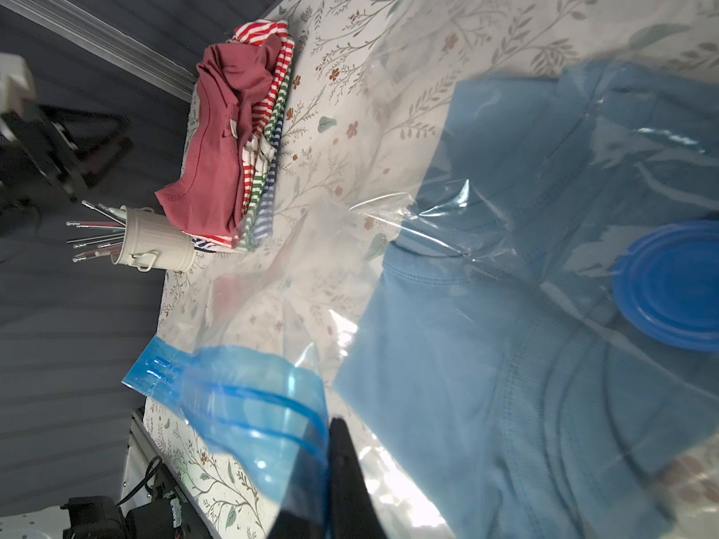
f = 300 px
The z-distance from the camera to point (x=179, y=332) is 53cm.
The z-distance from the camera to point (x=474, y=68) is 24cm.
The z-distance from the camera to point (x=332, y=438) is 8cm.
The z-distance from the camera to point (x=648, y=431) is 16cm.
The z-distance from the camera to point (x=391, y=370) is 25cm.
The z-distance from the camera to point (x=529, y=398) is 19cm.
